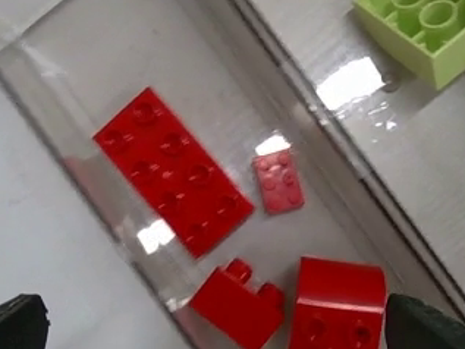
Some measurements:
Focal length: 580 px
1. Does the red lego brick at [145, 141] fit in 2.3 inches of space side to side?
Yes.
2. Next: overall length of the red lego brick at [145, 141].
2.5 inches.
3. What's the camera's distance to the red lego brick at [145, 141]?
8.8 inches.
